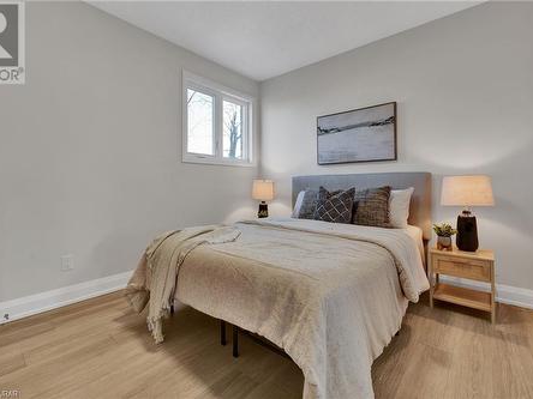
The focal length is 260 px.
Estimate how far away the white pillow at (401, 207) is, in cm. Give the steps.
Edges: (403, 188), (395, 227)
Actual span ~ 36.9 cm
Apparent span = sqrt((403 - 395)**2 + (227 - 188)**2) = 40 px
Distance from the camera = focal length * actual span / apparent span = 260 * 36.9 / 40 = 239.8 cm
